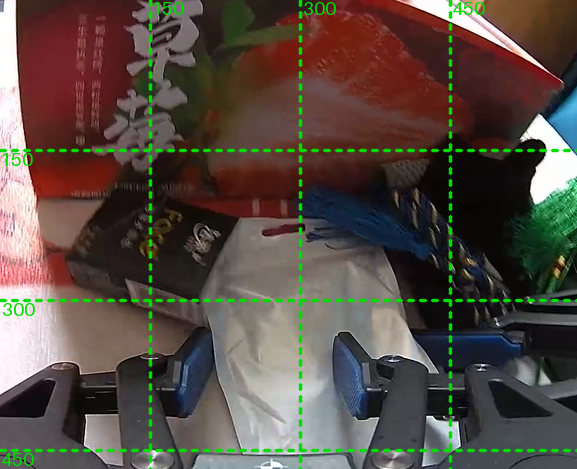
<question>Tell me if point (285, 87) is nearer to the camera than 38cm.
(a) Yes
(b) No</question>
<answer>(a)</answer>
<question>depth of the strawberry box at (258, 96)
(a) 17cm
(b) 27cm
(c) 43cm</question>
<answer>(a)</answer>
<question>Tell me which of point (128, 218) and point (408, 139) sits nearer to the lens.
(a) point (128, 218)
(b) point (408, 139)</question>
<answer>(a)</answer>
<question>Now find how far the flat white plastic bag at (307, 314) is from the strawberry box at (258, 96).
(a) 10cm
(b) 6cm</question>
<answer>(a)</answer>
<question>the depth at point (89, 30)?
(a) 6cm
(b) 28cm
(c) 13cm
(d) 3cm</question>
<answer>(c)</answer>
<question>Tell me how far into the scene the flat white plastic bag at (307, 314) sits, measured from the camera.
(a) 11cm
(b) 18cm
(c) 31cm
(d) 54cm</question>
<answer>(b)</answer>
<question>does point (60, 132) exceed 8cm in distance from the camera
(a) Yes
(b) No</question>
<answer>(a)</answer>
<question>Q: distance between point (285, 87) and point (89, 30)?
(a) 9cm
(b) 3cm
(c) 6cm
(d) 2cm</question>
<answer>(a)</answer>
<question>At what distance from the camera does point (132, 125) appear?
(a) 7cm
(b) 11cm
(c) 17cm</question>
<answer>(c)</answer>
